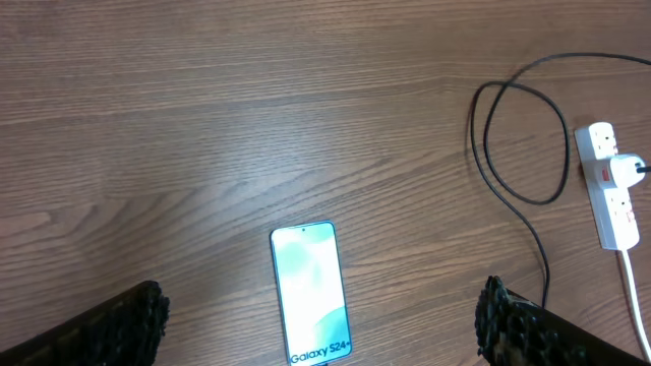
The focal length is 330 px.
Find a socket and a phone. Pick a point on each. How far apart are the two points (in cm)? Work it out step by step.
Socket: at (615, 222), depth: about 52.3 cm
Phone: at (303, 244), depth: about 37.8 cm
Gap in the image plane: about 48.9 cm
Depth gap = 52.3 - 37.8 = 14.5 cm
Total distance = sqrt(gap in the image plane^2 + depth gap^2) = sqrt(48.9^2 + 14.5^2) = 51.0 cm
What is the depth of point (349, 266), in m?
0.402
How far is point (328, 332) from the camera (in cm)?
37.8
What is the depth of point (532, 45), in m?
0.535
